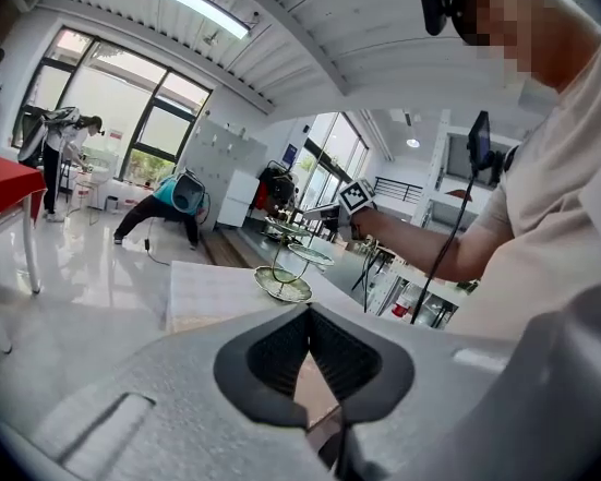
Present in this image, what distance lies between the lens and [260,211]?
12.088 ft

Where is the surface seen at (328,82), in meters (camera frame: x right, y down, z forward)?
(0.323, -1.917, 1.474)

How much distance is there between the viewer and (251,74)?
197.5cm

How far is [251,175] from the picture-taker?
9.653 ft

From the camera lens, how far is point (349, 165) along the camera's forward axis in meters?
5.669

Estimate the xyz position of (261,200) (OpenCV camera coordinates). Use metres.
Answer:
(-0.815, -0.822, 3.296)

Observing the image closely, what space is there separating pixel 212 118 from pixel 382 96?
2.773 metres

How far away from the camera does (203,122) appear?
2.025m

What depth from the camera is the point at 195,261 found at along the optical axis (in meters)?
1.941

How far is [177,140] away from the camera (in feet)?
7.827

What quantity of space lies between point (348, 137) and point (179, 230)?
18.924ft

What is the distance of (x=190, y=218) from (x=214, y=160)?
1.097 m

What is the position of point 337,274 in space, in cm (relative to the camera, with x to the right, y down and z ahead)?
(68.2, 63.7, 301.6)

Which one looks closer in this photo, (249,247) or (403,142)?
(249,247)

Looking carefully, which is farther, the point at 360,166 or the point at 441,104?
the point at 360,166

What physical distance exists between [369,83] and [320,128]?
10.045ft

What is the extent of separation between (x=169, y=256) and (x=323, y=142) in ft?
15.613

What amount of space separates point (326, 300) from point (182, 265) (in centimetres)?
61.1

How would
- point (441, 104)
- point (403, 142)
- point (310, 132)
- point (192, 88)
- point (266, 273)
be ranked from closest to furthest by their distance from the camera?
point (266, 273), point (441, 104), point (192, 88), point (310, 132), point (403, 142)

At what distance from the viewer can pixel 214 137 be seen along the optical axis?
223.9 cm

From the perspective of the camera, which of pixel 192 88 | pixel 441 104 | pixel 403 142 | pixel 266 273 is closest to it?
pixel 266 273

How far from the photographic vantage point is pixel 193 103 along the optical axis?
221.7 cm
